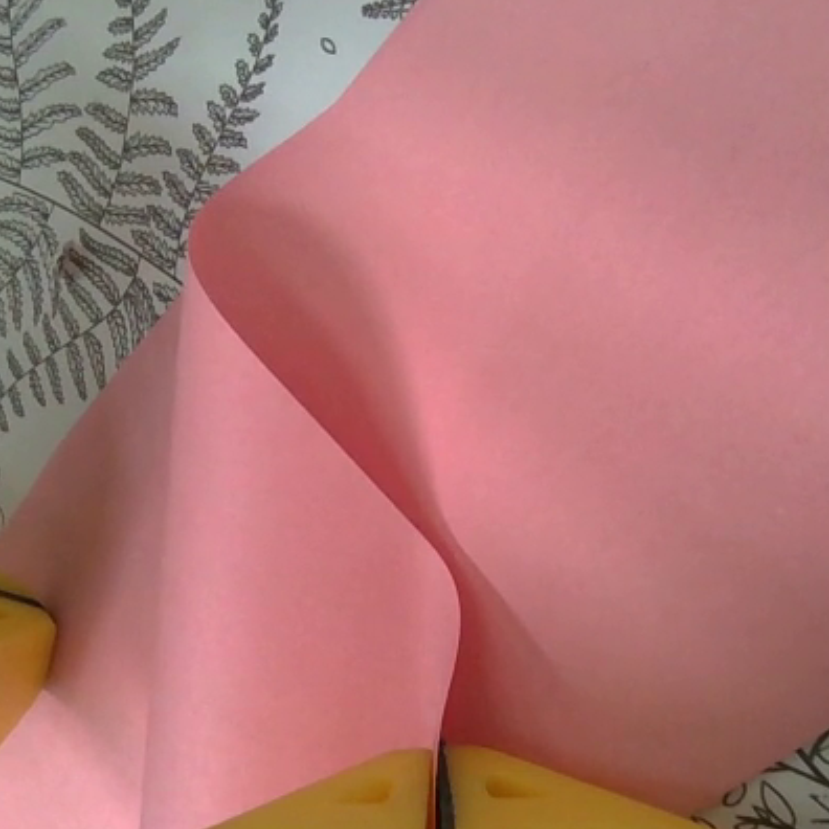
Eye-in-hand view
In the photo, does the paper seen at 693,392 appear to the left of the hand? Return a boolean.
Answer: False
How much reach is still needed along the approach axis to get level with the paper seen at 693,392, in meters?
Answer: 0.010m in the pointing direction.
